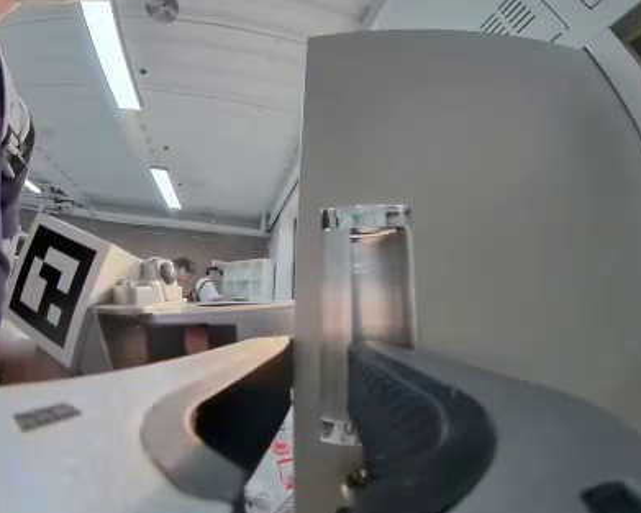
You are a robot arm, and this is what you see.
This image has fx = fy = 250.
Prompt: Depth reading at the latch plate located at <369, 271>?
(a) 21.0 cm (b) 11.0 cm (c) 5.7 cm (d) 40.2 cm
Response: b

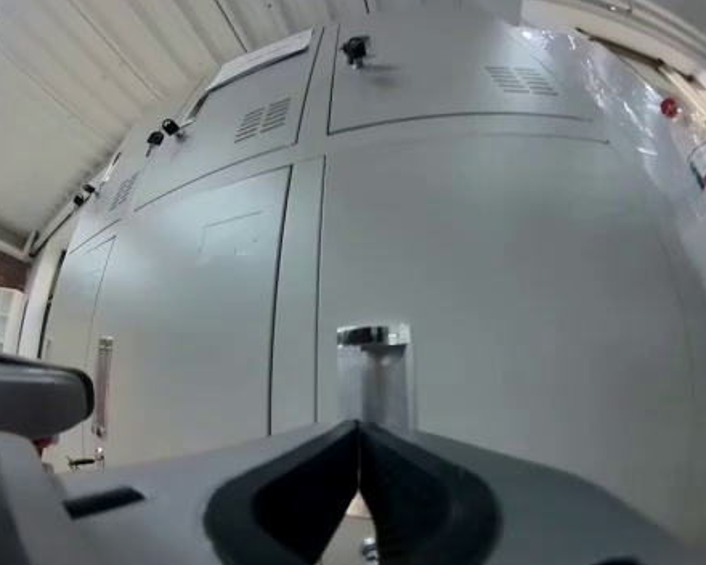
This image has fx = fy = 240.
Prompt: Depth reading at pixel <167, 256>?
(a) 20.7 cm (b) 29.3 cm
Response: a

